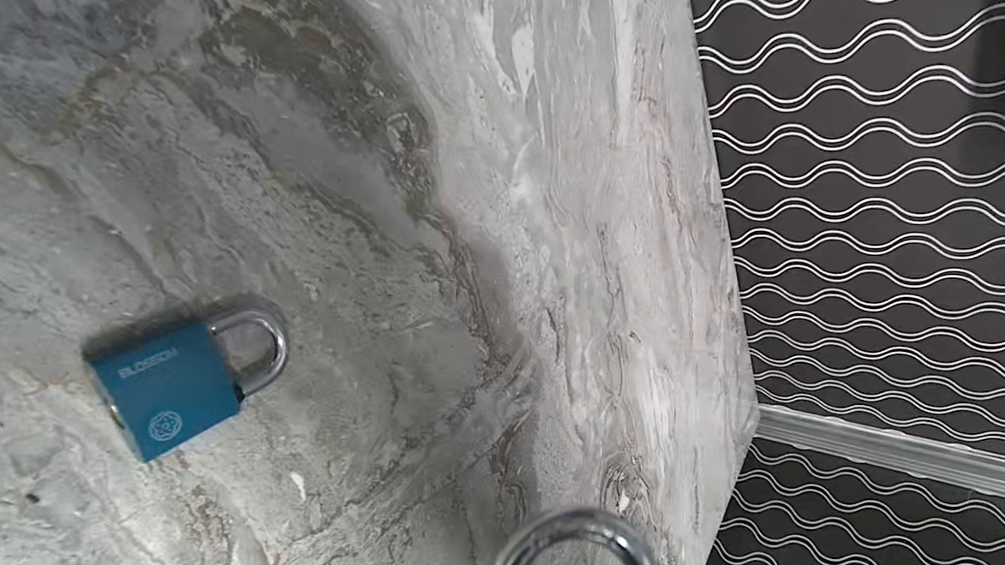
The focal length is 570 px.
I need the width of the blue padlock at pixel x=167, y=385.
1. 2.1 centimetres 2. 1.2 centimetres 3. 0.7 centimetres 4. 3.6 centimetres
4. 3.6 centimetres
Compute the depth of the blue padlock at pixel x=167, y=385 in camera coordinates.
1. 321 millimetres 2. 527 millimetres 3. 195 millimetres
3. 195 millimetres
